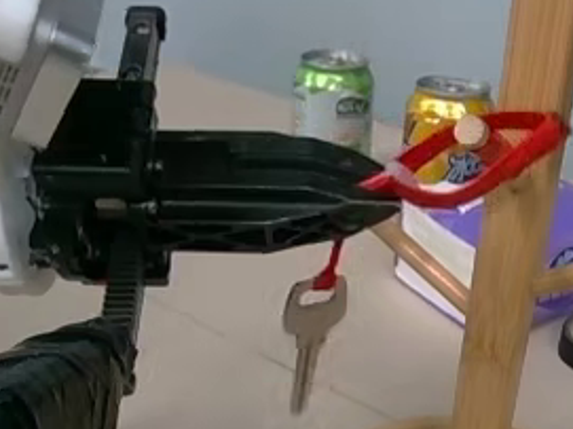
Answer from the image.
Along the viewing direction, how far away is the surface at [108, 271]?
23.3 cm
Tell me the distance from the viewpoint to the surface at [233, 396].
42.7 cm
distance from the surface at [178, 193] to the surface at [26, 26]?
6.8 cm
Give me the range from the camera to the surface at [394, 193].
24.5 cm
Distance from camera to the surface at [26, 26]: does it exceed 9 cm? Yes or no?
yes
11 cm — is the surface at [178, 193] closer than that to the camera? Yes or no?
no
